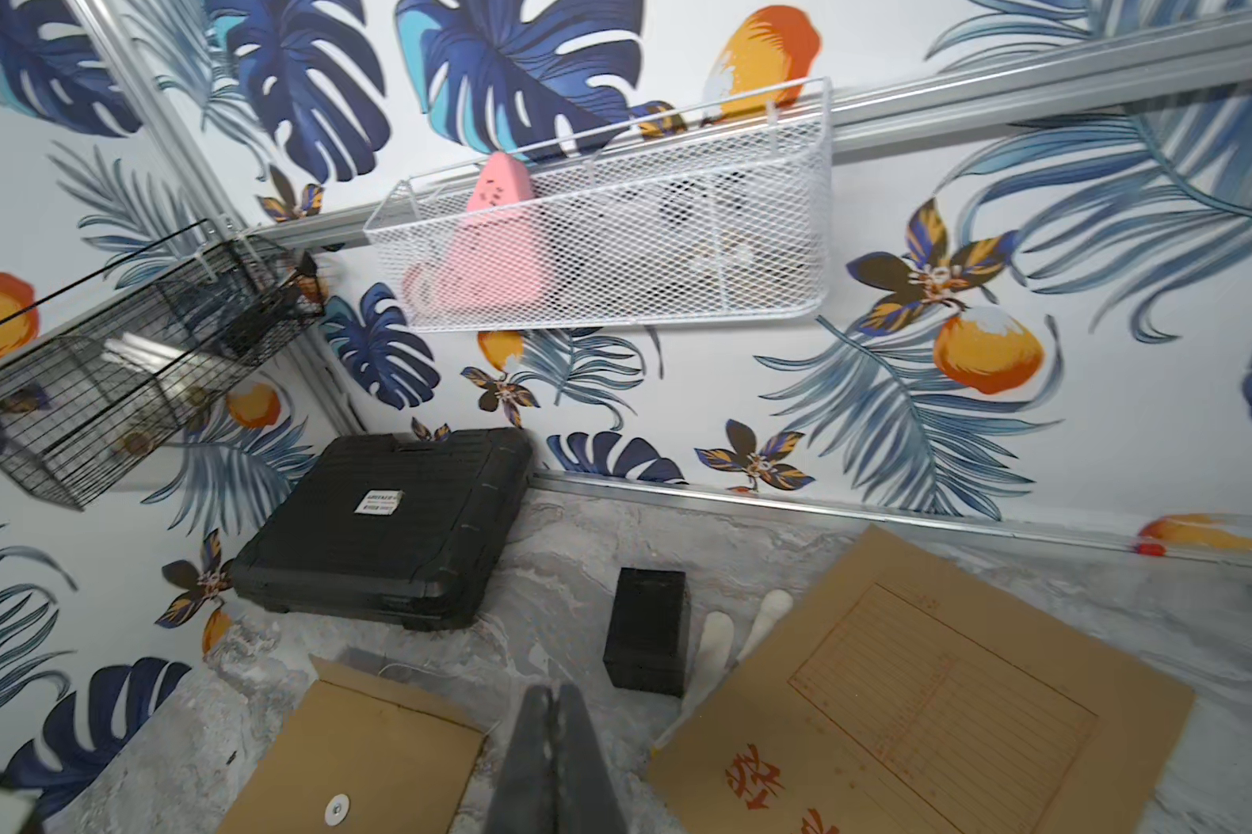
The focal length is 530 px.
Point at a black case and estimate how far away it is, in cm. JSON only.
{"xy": [393, 568], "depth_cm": 63.0}
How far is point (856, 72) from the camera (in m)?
0.386
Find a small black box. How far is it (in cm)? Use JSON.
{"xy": [652, 607], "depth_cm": 53.1}
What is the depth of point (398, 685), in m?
0.586
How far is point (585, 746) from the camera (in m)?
0.077
